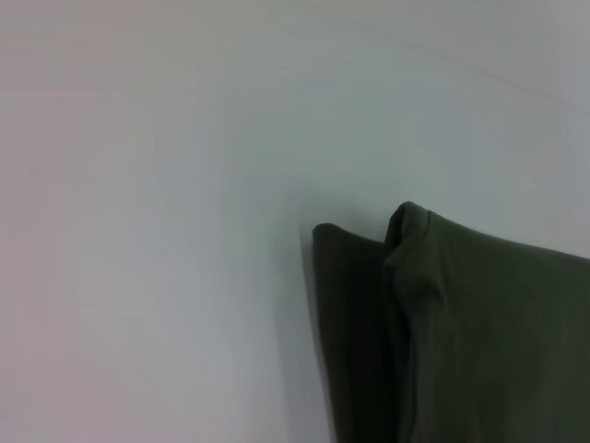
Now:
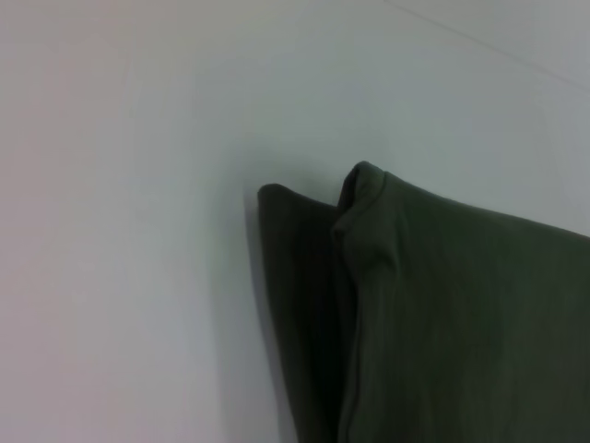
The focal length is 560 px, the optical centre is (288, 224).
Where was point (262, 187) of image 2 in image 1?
[316, 227]
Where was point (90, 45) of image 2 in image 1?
[165, 104]
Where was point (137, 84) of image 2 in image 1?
[206, 137]
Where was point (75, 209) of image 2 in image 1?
[158, 249]
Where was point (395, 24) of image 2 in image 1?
[430, 70]
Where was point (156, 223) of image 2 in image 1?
[226, 261]
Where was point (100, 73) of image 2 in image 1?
[174, 128]
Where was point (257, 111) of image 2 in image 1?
[309, 156]
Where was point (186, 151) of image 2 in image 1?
[249, 195]
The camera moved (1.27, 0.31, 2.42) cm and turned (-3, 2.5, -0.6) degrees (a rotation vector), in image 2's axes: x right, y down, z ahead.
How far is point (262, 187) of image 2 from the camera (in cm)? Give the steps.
In image 1: (316, 227)
Lens distortion: small
With the camera's turn undone = (316, 227) rotated by (3, -2.5, 0.6) degrees = (292, 198)
Disparity in x = 292 - 262 = 30 px
Pixels from centre = 292 - 288 = 4 px
Depth = (focal length * move right - pixels from centre * move ahead) / disparity = (560 * 1.27 - 4 * 2.42) / 30 = (711.2 - 9.68) / 30 = 701.52 / 30 = 23.4 cm
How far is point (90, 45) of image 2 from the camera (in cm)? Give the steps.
In image 1: (165, 104)
Lens distortion: small
With the camera's turn undone = (165, 104) rotated by (3, -2.5, 0.6) degrees = (139, 70)
Disparity in x = 139 - 90 = 49 px
Pixels from centre = 139 - 288 = -149 px
Depth = (focal length * move right - pixels from centre * move ahead) / disparity = (560 * 1.27 - (-149) * 2.42) / 49 = (711.2 - (-360.58)) / 49 = 1071.78 / 49 = 21.9 cm
